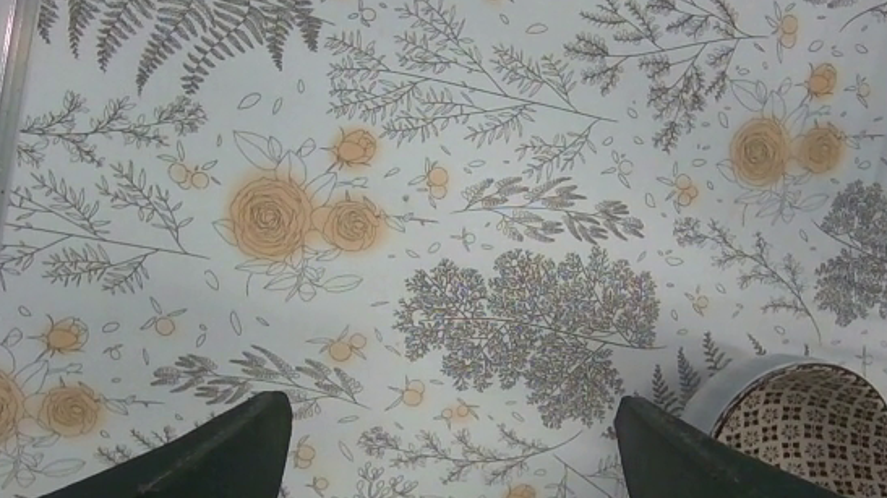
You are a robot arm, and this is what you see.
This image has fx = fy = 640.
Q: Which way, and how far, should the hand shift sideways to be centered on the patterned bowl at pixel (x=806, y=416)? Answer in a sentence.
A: The left/right gap between the gripper fingers and the patterned bowl measures 20.6 cm right.
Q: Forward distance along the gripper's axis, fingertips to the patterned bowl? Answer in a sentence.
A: For the fingertips to be even with the patterned bowl, the arm must advance 11.9 cm.
